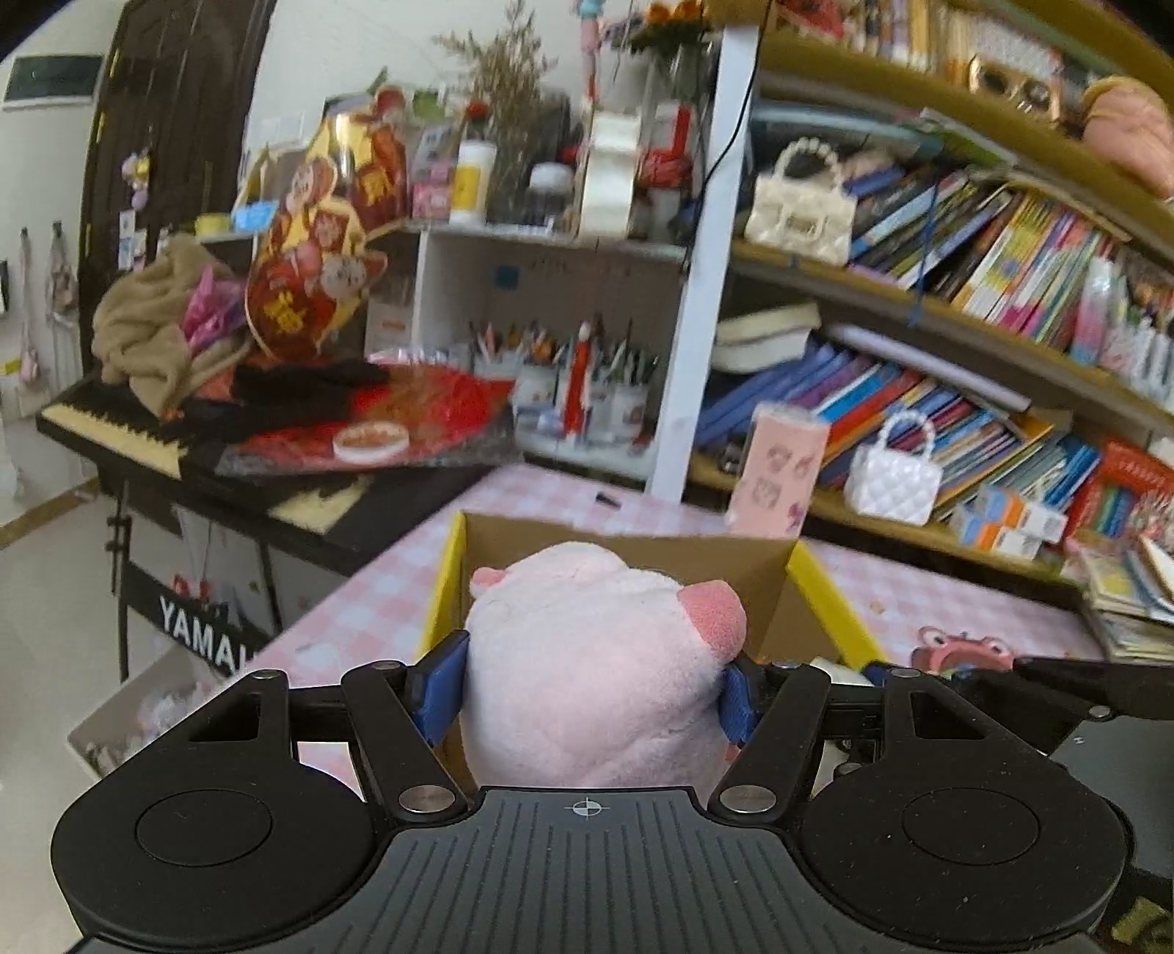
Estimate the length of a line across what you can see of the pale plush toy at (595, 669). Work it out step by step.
Physical size ≈ 5.7 cm
Edges: (467, 659), (723, 679)
Apparent size = √((723 − 467)² + (679 − 659)²) = 257 px
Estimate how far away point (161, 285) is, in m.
0.734
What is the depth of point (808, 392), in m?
0.671
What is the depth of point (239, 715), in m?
0.076
